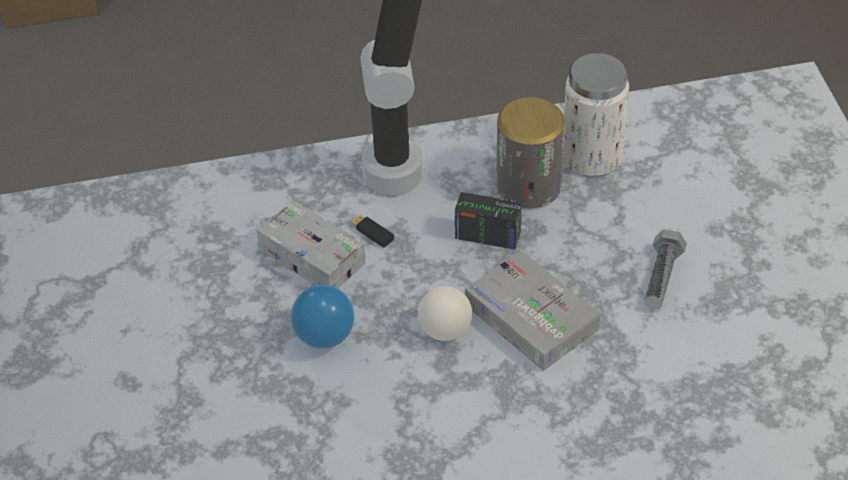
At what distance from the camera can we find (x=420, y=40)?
3.270 metres

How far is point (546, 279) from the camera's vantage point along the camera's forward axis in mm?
1684

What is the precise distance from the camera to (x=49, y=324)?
1.696 m

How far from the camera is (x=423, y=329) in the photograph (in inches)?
65.00

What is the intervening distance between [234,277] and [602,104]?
44.6 cm

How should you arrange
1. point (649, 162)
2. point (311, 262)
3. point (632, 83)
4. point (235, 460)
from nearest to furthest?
point (235, 460) → point (311, 262) → point (649, 162) → point (632, 83)

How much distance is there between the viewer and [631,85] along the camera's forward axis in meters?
3.162

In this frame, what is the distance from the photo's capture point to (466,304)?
164.1cm

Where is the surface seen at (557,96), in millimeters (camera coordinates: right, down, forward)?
(265, -285, 3146)

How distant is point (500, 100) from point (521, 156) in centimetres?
142.9

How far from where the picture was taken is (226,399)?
1.624 m

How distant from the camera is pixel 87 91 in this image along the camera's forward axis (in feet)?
10.470

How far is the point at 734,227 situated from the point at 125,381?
686 millimetres

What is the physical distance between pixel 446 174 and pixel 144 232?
35.1 cm

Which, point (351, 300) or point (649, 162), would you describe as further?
point (649, 162)

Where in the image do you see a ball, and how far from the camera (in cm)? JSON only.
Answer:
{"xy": [322, 316], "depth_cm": 161.8}

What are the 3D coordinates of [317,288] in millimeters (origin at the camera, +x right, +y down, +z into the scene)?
(-110, 50, 1637)

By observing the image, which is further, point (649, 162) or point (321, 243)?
point (649, 162)

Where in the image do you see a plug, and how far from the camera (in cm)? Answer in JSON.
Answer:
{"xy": [373, 231], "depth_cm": 176.1}
